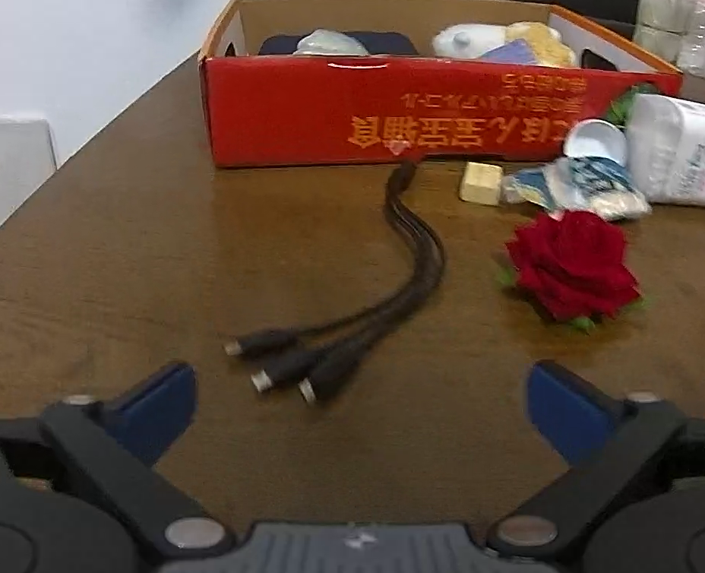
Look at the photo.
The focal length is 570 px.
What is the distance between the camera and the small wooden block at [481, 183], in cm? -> about 31.3 cm
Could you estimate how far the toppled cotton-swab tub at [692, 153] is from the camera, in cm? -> about 29.3 cm
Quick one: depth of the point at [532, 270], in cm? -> about 23.9 cm
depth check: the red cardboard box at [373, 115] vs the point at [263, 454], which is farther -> the red cardboard box at [373, 115]
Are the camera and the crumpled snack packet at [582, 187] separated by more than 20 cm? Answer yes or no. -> yes
